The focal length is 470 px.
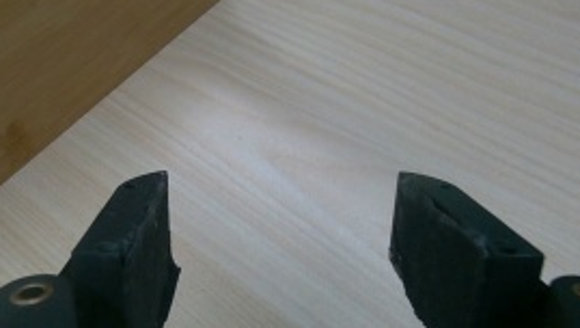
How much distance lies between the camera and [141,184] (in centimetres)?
9.2

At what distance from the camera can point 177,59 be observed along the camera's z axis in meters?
0.237

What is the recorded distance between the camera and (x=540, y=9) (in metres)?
0.274

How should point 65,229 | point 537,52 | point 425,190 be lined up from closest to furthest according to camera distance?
point 425,190
point 65,229
point 537,52

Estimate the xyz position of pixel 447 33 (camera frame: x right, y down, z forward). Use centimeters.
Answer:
(8.2, -6.9, 25.9)

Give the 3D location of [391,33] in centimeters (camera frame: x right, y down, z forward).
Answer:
(5.3, -6.9, 25.6)

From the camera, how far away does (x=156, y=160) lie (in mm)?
201

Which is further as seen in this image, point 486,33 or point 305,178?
point 486,33

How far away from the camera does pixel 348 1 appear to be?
0.270 meters

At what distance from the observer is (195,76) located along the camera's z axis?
0.231m

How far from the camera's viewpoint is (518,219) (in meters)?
0.197

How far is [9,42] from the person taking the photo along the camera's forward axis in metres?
0.161

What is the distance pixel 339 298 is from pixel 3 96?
14.8 centimetres

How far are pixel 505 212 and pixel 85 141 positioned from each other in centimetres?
18.2

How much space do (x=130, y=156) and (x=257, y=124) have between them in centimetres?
5.9

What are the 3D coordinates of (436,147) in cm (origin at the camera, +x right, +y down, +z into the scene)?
(6.4, -0.7, 21.5)

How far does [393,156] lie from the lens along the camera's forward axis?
0.690 feet

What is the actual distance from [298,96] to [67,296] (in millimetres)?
176

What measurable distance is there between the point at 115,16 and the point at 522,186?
0.619ft

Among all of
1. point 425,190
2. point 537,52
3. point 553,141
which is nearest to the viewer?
point 425,190

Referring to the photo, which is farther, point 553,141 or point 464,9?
point 464,9

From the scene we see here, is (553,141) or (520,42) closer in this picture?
(553,141)
